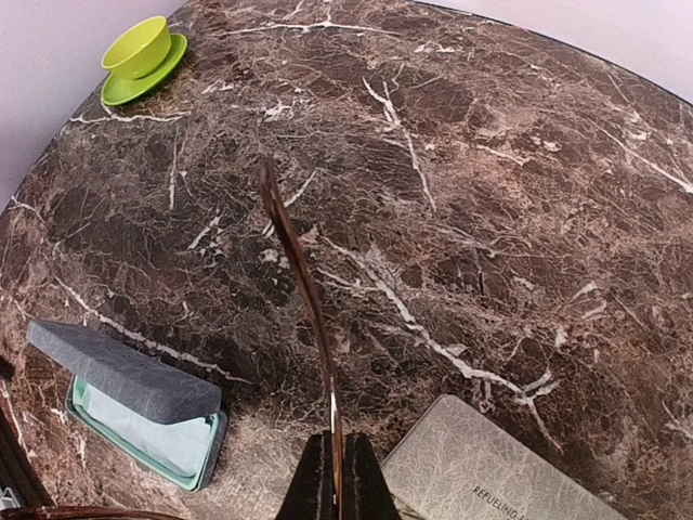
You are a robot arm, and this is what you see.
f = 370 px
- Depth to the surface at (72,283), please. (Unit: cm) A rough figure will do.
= 33
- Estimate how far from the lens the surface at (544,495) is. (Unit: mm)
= 155
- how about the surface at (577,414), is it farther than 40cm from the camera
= Nope.
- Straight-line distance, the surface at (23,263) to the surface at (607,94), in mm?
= 713
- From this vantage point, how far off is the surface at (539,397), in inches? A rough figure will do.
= 8
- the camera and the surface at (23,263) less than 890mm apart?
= Yep.
